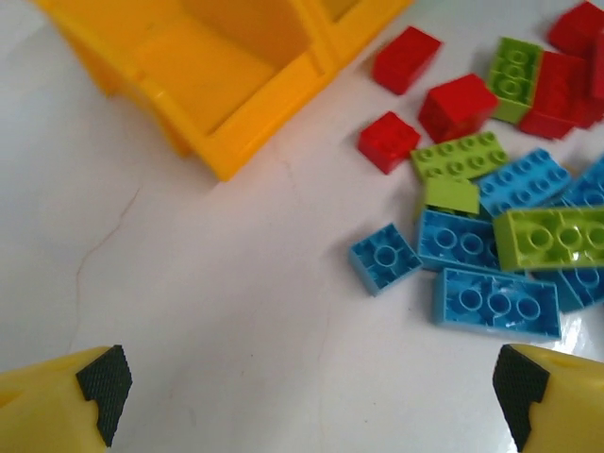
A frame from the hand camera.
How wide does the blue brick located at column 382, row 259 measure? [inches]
1.4in.
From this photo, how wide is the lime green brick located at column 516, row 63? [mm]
34mm.
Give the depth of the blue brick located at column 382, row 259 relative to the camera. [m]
0.229m.
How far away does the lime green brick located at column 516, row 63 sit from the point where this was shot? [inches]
11.0in.
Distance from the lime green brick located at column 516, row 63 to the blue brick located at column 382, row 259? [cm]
18.9cm.
